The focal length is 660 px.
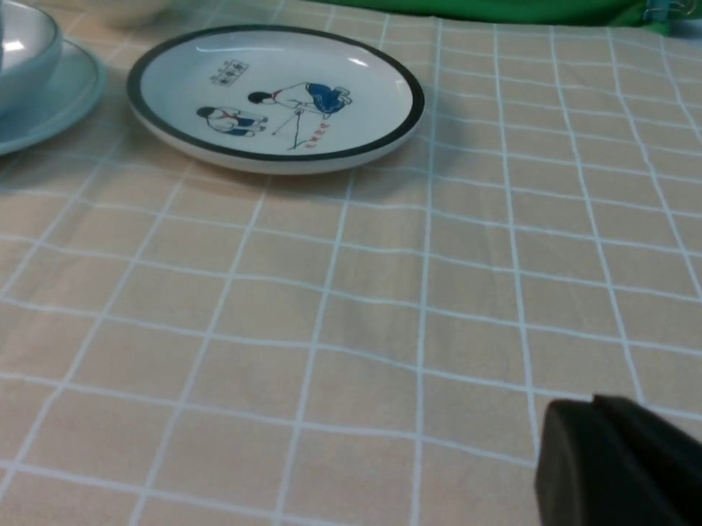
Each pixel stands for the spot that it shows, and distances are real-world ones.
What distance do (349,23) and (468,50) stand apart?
4.16 inches

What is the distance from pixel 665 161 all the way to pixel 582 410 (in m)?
0.40

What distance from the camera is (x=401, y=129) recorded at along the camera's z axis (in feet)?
1.32

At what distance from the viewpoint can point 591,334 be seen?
0.32 m

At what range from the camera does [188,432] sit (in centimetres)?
25.6

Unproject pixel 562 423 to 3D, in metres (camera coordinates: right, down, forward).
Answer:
(0.032, 0.024, 0.100)

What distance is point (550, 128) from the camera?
473mm

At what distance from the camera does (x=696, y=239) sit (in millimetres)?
388

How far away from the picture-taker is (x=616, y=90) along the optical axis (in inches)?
20.70

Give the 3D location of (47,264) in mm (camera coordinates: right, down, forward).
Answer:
(-145, 1, 318)

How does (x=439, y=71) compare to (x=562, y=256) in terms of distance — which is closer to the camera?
(x=562, y=256)

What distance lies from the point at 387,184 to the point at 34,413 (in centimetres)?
22.9

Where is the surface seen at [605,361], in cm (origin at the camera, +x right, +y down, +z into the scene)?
(11.8, 4.6, 30.8)

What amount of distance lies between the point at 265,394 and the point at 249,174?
16.4 cm

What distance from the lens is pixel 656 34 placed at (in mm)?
614

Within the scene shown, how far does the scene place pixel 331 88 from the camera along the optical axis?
0.47 meters

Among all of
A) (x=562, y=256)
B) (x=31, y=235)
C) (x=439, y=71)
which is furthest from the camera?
(x=439, y=71)

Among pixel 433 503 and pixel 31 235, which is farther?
pixel 31 235

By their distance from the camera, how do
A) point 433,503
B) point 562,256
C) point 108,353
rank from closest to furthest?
1. point 433,503
2. point 108,353
3. point 562,256

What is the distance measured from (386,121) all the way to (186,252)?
0.555 feet

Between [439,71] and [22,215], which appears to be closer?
[22,215]

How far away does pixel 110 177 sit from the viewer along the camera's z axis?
1.236 feet

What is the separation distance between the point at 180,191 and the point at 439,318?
0.16m
